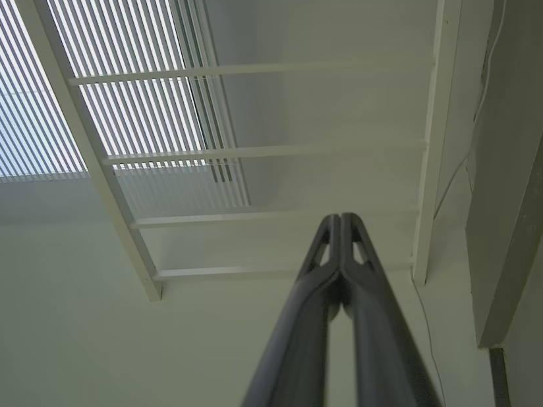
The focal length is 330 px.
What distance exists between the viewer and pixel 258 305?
3.389 feet

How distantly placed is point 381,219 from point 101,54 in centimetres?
87.1

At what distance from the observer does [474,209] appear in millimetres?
869

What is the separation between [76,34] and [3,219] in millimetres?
873

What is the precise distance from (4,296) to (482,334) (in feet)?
5.059

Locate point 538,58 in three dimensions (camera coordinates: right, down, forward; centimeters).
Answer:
(51.0, -28.1, 52.9)

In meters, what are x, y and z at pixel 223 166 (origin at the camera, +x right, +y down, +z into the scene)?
(-0.147, -0.117, 1.057)

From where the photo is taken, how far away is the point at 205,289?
1.082m

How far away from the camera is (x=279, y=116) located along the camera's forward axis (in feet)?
3.213

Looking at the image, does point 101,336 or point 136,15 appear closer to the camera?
point 136,15

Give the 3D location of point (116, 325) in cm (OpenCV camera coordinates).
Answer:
(-47.8, 38.5, 110.9)

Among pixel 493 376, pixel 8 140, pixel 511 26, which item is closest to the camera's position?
pixel 511 26

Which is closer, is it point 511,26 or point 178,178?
point 511,26

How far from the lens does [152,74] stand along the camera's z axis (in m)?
0.756

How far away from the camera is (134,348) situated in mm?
1075

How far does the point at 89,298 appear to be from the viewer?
1156 mm

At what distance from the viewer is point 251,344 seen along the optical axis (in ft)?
3.302

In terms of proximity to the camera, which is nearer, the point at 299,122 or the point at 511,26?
the point at 511,26

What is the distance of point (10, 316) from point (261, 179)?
3.092 feet

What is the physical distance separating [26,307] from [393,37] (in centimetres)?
142.5

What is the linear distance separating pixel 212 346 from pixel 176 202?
0.481m

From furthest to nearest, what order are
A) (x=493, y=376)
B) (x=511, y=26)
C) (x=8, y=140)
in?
1. (x=8, y=140)
2. (x=493, y=376)
3. (x=511, y=26)

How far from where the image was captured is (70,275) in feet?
3.920
